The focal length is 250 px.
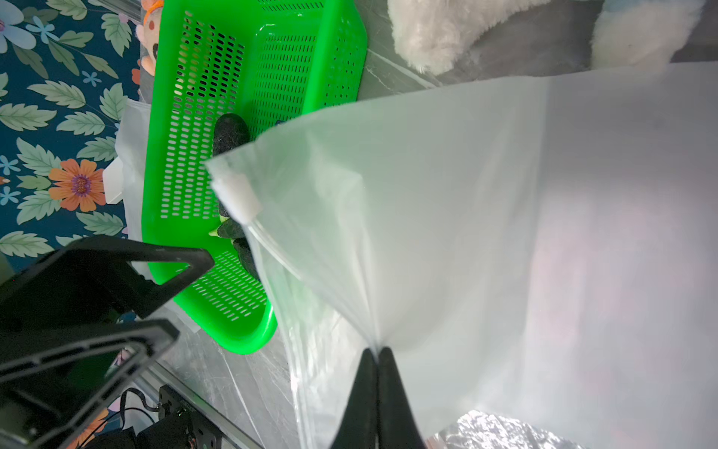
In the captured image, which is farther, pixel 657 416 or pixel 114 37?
pixel 114 37

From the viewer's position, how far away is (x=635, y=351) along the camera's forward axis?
0.534 feet

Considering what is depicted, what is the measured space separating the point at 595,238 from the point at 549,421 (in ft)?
0.443

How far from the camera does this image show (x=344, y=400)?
15.7 centimetres

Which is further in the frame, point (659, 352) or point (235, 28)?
point (235, 28)

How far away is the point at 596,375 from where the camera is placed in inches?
6.82

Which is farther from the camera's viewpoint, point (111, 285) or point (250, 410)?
point (250, 410)

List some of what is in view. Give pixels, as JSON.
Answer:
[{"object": "zip-top bag", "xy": [504, 213]}]

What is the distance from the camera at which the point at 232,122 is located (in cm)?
34.4

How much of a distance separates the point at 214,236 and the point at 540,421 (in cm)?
42.7

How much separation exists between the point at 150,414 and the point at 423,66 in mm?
806

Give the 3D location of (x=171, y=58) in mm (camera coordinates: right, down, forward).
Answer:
(-244, -181, 305)

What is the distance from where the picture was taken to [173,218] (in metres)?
0.348

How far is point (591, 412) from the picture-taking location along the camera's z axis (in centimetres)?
17.6

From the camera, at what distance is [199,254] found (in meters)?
0.185

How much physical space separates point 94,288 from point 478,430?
0.314m

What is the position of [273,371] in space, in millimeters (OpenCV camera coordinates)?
(-141, 206, 362)

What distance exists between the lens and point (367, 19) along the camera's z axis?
0.277 m
